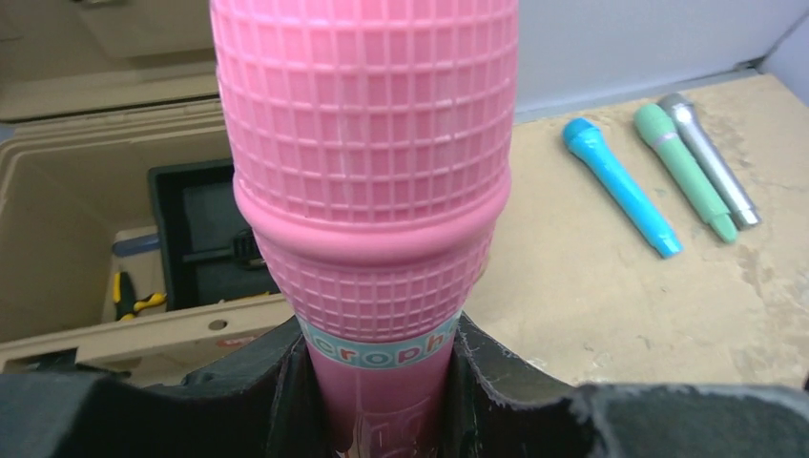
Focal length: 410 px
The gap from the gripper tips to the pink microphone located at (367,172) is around 9.4 cm.
